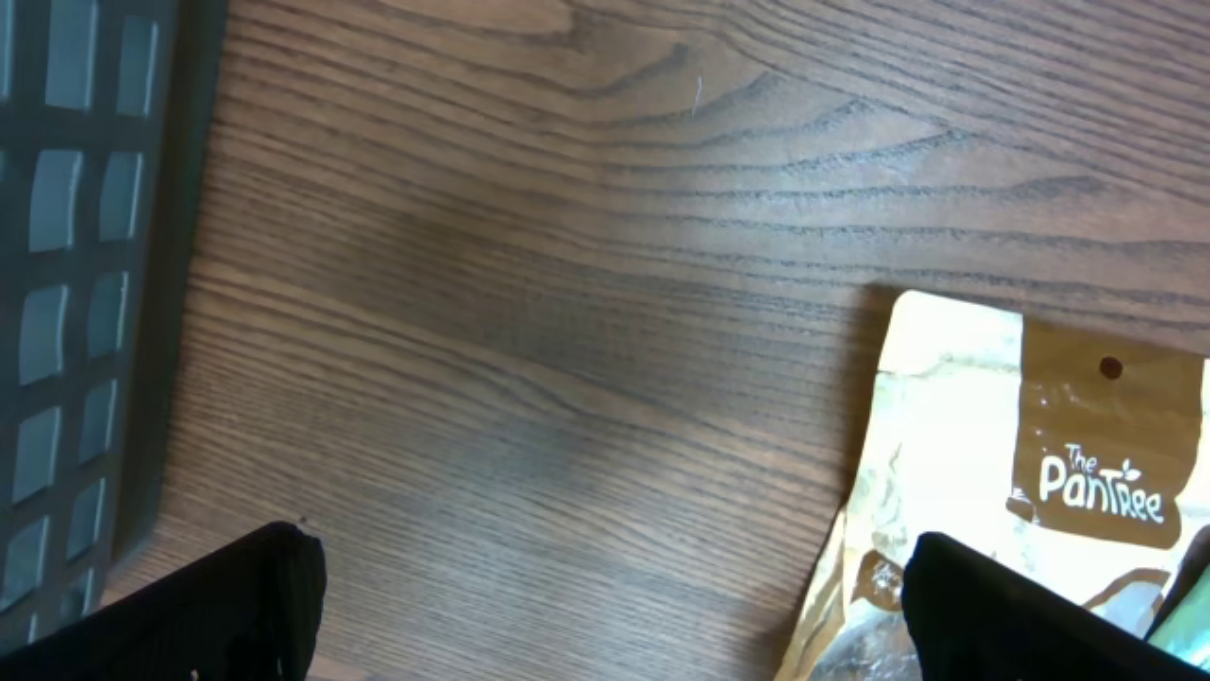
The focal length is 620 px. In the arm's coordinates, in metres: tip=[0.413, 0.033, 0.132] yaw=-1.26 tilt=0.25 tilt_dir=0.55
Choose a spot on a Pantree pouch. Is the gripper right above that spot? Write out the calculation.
Pantree pouch: pixel (1031, 454)
Going straight down, the gripper lands at: (628, 353)
Gap right in the picture ≈ 0.128 m
Gap up in the picture ≈ -0.020 m
Picture right, in the arm's axes = (cos(yaw), sin(yaw)) = (cos(-1.26), sin(-1.26)) = (0.306, -0.952)
Picture up, in the arm's axes = (-sin(yaw), cos(yaw)) = (0.952, 0.306)
Move = gap right × picture right + gap up × picture up = 0.128 × (0.306, -0.952) + (-0.020) × (0.952, 0.306) = (0.020, -0.128) m
New position = tip + move = (0.413, 0.033) + (0.020, -0.128) = (0.433, -0.095) m
Distance to move = √(0.020² + (-0.128)²) = 0.130 m
Lined up (within 0.02 m)? 0.130 ≥ 0.02, so no
